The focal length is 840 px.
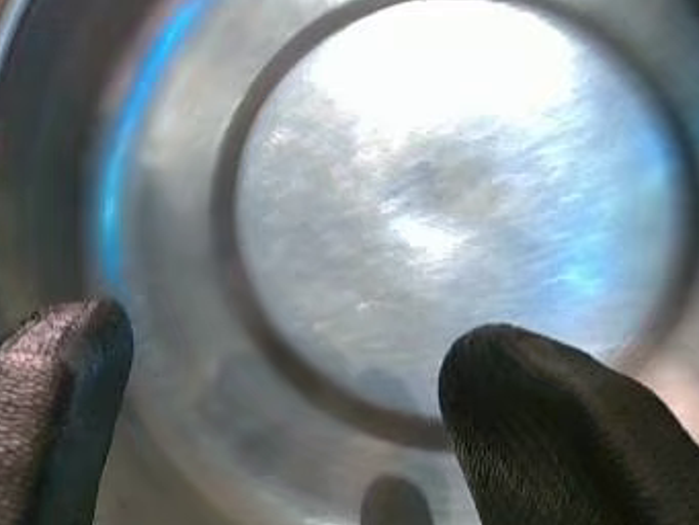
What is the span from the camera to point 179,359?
142 millimetres

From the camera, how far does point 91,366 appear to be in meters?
0.079

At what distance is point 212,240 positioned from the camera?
146 millimetres

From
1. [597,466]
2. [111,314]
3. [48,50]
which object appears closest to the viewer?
[597,466]

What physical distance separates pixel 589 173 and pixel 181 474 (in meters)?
0.084

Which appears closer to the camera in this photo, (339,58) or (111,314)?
(111,314)

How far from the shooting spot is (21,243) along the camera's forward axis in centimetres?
13.0

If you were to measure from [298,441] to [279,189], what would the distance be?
0.044 metres

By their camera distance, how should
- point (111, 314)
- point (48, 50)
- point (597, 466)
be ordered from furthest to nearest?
point (48, 50) > point (111, 314) > point (597, 466)

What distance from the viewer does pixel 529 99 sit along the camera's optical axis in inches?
5.78

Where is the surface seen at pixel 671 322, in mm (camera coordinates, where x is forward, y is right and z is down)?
(144, 51, 10)

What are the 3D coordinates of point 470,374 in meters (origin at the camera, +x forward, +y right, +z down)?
(0.101, 0.014, 0.013)

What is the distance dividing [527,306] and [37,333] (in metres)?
0.085

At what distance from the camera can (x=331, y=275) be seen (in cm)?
14.5

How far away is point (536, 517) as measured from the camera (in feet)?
0.272

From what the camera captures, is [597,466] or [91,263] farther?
[91,263]

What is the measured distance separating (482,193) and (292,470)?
57mm

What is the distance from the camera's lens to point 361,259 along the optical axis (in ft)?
0.476

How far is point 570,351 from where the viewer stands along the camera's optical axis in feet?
0.301

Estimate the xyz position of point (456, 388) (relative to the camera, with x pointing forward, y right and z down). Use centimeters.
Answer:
(10.6, 1.3, 1.5)

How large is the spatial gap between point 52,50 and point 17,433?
0.083 meters

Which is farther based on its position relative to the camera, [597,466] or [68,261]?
[68,261]

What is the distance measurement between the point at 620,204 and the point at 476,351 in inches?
2.28
